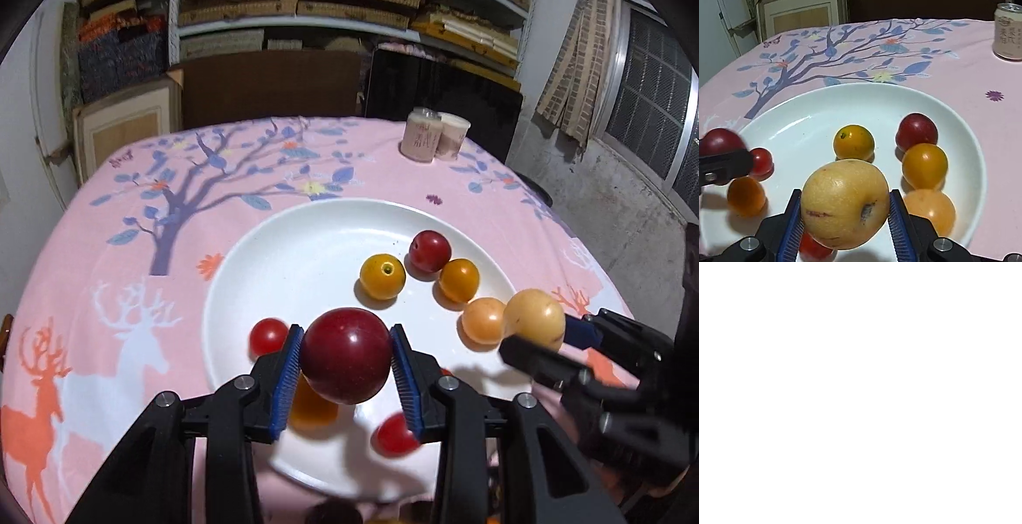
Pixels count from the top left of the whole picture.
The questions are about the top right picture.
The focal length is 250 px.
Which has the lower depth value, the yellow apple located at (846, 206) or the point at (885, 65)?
yellow apple located at (846, 206)
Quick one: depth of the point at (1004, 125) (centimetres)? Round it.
26
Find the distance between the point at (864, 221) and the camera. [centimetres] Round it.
10
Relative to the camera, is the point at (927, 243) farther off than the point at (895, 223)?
no
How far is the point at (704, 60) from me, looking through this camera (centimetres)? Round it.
125
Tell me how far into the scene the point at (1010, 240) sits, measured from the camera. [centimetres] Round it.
16
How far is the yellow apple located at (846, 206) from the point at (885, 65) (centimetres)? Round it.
36
